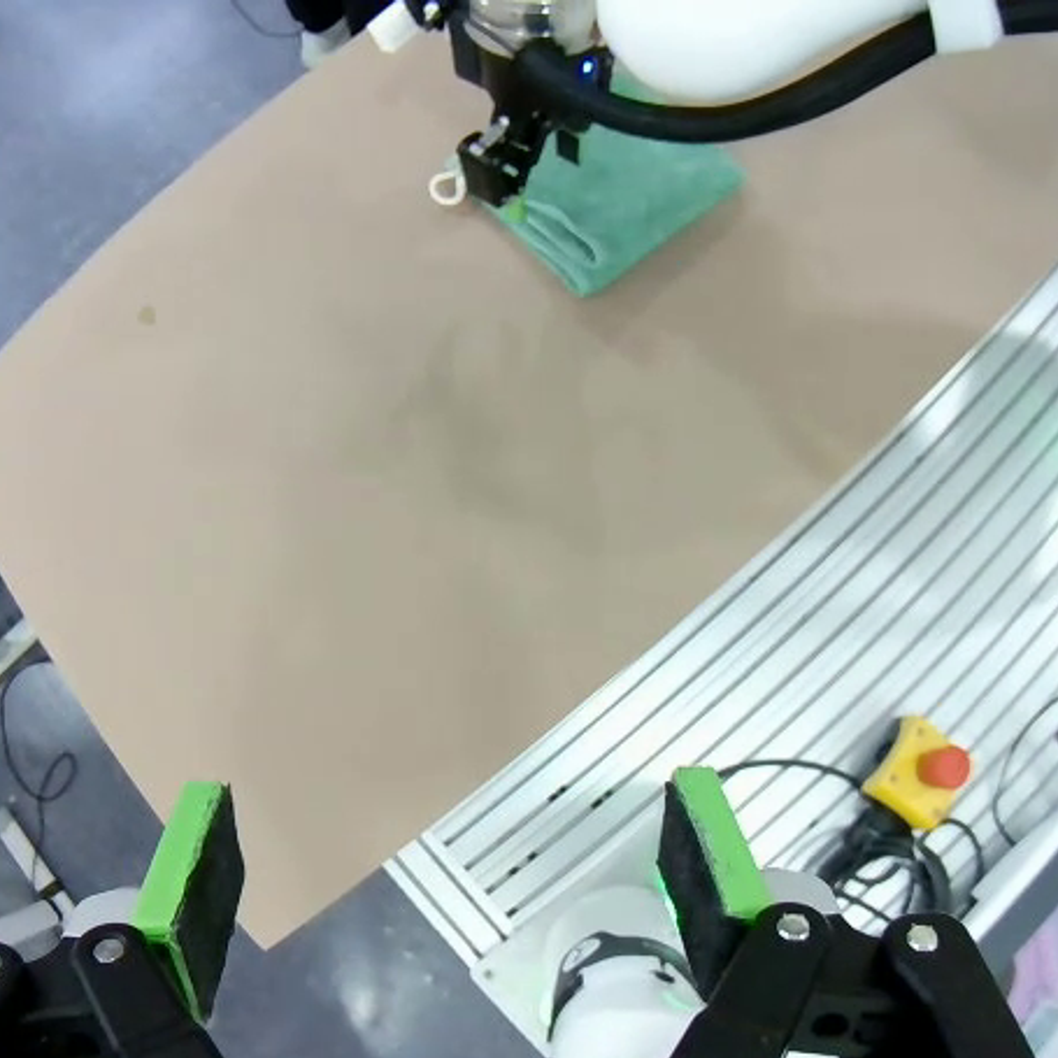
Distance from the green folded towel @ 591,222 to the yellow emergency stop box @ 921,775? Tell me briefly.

It's about 21.2 inches.

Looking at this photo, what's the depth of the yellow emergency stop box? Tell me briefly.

24.5 inches from the camera.

